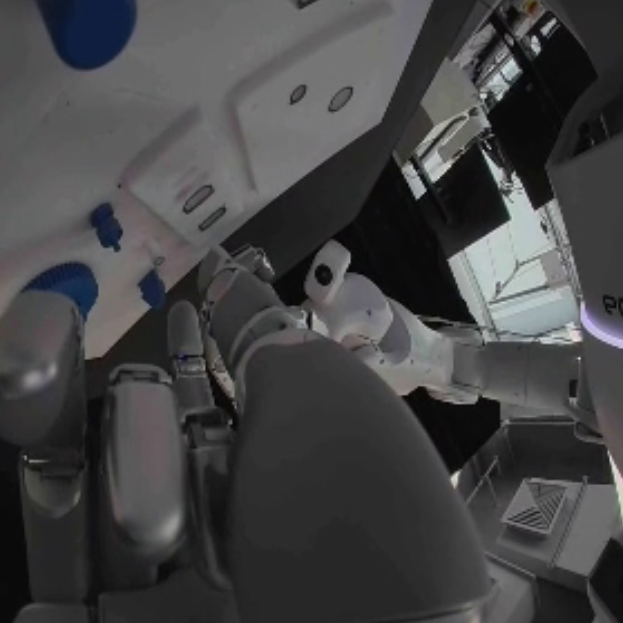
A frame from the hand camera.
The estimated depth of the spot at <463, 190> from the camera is 148.3 centimeters.
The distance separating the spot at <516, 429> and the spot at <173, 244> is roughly 385.7 centimeters.
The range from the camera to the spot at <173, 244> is 23.0 centimeters.
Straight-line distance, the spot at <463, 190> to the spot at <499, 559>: 238.9 centimeters.
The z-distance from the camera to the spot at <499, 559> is 201.3 centimeters.
